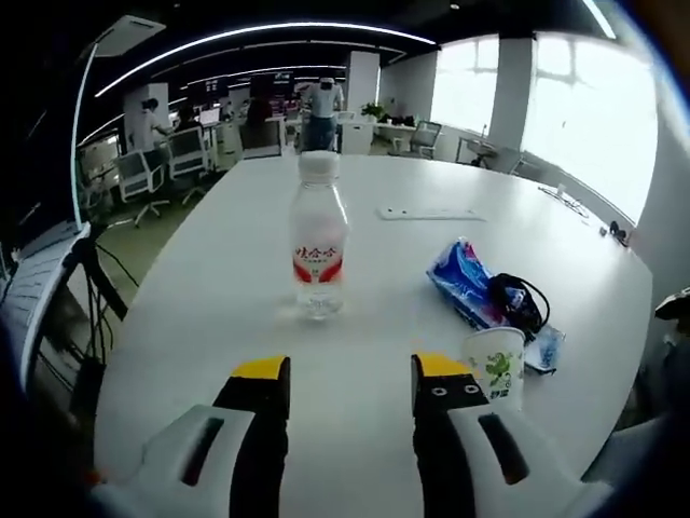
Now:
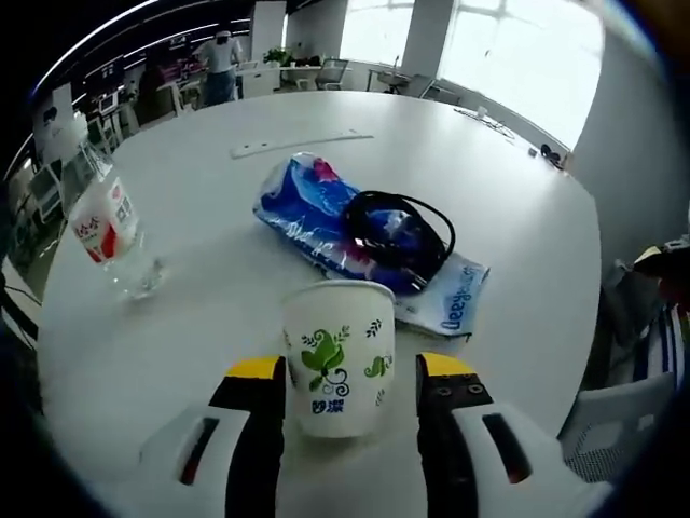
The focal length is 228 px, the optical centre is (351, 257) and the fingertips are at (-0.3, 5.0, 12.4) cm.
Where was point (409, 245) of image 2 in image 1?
[526, 313]
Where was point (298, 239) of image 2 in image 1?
[458, 299]
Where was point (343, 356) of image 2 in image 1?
[509, 367]
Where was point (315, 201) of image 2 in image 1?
[469, 274]
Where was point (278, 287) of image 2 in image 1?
[435, 332]
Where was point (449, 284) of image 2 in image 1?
[542, 342]
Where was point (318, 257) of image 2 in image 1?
[471, 314]
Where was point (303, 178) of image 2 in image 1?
[461, 256]
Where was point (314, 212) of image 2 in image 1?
[469, 282]
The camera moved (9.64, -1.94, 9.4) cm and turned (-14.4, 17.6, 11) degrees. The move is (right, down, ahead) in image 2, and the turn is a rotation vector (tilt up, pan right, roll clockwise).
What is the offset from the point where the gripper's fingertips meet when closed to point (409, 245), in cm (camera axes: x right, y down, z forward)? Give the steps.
In image 1: (526, 313)
Lens distortion: too large to triangulate
Depth by eye ~ 18.3 cm
Right of the camera = (x - centre x) * depth / focal length = (409 - 351) * 18.3 / 228 = 4.7 cm
Down from the camera = (y - centre y) * depth / focal length = (245 - 257) * 18.3 / 228 = -1.0 cm
From the fingertips = (right, down, depth) - fingertips = (4.7, -1.0, 18.3) - (-0.3, 5.0, 12.4) = (5.0, -6.0, 5.9) cm
Between the fingers? no
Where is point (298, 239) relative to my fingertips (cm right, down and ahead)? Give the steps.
In image 1: (458, 299)
Lens distortion: too large to triangulate
Depth by eye ~ 19.3 cm
Right of the camera = (x - centre x) * depth / focal length = (298 - 351) * 19.3 / 228 = -4.5 cm
Down from the camera = (y - centre y) * depth / focal length = (239 - 257) * 19.3 / 228 = -1.5 cm
From the fingertips = (right, down, depth) - fingertips = (-4.5, -1.5, 19.3) - (-0.3, 5.0, 12.4) = (-4.2, -6.5, 6.9) cm
Between the fingers? no
